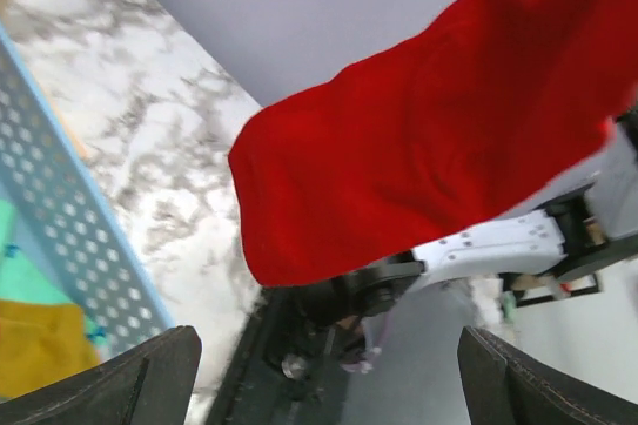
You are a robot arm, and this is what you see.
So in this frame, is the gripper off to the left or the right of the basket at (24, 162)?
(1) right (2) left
(1) right

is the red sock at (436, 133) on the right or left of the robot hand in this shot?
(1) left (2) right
(2) right

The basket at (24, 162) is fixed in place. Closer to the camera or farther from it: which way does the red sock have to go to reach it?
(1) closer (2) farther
(2) farther

